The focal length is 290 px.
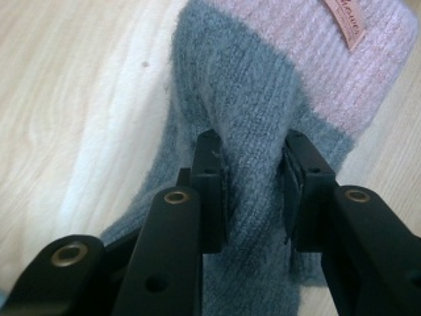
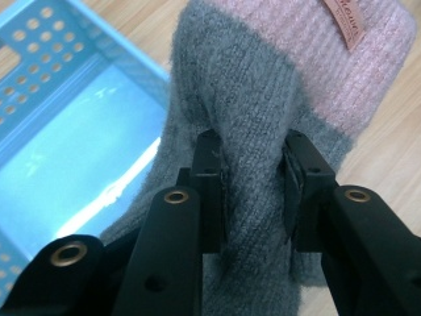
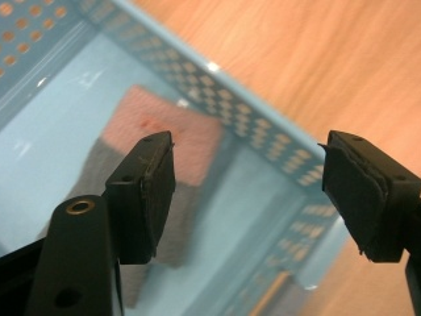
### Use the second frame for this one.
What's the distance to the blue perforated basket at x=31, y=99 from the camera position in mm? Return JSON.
{"value_mm": 294}

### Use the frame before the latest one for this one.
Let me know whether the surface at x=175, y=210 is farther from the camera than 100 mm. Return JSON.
{"value": false}

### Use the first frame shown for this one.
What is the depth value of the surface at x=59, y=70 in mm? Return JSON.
{"value_mm": 205}

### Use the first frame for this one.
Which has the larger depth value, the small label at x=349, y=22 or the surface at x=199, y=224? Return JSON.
{"value": "small label at x=349, y=22"}

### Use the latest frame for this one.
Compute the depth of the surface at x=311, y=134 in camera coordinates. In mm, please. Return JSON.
{"value_mm": 238}

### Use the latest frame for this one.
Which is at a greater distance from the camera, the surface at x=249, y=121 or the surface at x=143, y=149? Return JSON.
{"value": "surface at x=249, y=121"}

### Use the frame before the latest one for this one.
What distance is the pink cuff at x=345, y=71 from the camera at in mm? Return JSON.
{"value_mm": 111}

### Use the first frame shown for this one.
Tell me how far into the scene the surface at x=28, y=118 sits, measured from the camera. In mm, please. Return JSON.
{"value_mm": 203}

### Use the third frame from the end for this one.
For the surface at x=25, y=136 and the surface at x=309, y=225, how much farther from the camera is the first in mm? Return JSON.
{"value_mm": 121}

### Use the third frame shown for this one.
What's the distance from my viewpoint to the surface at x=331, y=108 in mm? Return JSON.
{"value_mm": 240}

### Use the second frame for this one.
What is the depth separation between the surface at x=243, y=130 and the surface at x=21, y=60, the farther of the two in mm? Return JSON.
{"value_mm": 166}

